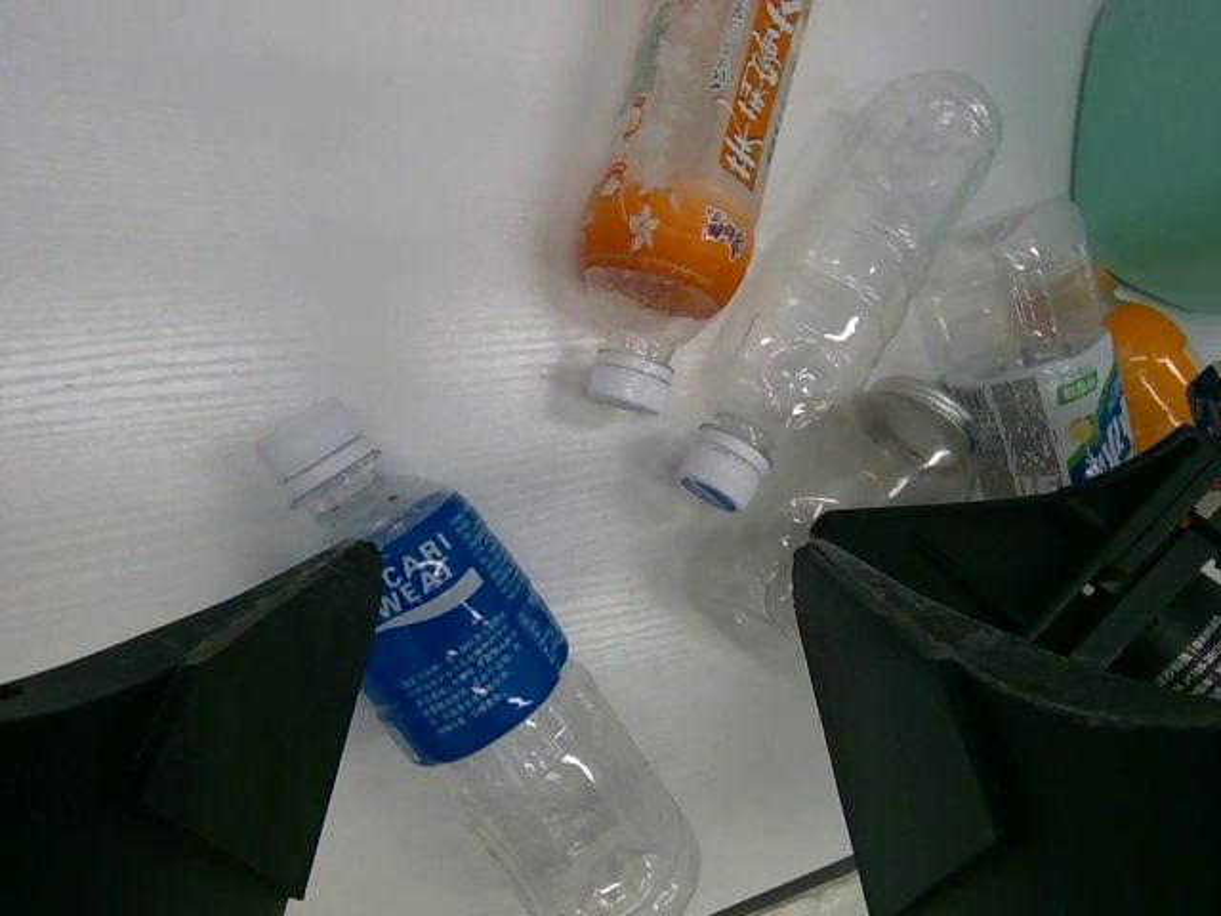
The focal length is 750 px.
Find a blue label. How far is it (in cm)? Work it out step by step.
Location: (468, 657)
Edges: (382, 550), (512, 727)
Size in the image = √((512 − 382)² + (727 − 550)²) = 220 px
Real size ≈ 6.6 cm
Distance from the camera = focal length × real size / size in the image = 750 × 6.6 / 220 = 22.5 cm
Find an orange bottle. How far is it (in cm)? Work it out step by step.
Location: (672, 214)
Edges: (599, 177), (759, 214)
Size in the image = √((759 − 599)² + (214 − 177)²) = 164 px
Real size ≈ 6.0 cm
Distance from the camera = focal length × real size / size in the image = 750 × 6.0 / 164 = 27.4 cm
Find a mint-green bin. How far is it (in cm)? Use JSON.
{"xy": [1147, 170], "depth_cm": 38.6}
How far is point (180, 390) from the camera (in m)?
0.24
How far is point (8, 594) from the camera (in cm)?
22.4
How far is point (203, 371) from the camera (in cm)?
24.4
